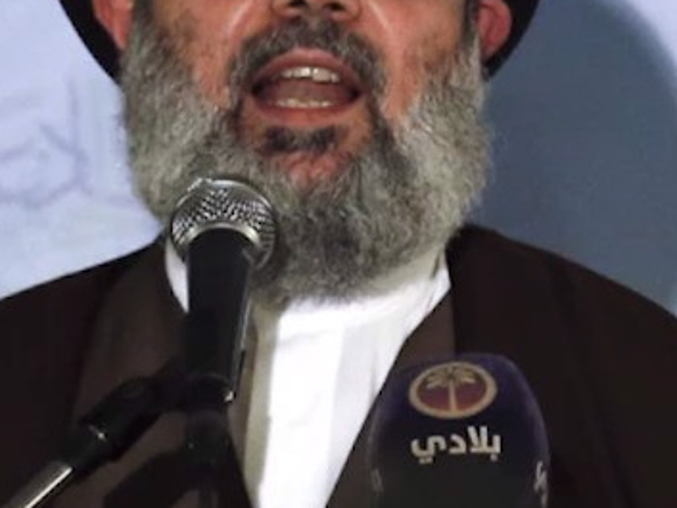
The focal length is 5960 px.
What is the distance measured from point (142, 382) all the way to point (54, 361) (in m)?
1.60

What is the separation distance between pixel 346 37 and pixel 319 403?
1.37 ft

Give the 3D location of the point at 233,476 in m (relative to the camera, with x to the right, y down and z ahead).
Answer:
(-0.10, 0.21, 5.54)

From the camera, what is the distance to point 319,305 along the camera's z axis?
6.03 m

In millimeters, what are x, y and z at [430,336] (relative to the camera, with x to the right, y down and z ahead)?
(92, 82, 5936)

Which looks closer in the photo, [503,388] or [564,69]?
[503,388]

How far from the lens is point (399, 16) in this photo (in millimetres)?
5767

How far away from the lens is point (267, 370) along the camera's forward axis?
596 cm

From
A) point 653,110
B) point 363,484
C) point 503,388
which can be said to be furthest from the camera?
point 653,110

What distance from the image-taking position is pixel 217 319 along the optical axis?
4204 millimetres

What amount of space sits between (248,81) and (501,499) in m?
1.77

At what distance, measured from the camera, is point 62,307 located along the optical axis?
235 inches

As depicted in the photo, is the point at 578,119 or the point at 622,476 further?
the point at 578,119

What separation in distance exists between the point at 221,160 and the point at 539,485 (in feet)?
5.72

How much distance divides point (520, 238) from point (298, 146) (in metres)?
1.21

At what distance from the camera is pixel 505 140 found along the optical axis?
22.8ft

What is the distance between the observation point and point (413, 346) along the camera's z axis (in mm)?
5917

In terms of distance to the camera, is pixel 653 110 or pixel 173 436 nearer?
pixel 173 436

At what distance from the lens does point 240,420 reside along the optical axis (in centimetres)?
584

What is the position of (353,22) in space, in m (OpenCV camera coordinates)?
(0.01, -0.22, 5.72)

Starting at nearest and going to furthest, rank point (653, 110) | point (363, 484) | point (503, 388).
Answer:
point (503, 388)
point (363, 484)
point (653, 110)

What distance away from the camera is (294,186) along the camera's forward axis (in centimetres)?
577

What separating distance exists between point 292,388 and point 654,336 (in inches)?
14.4
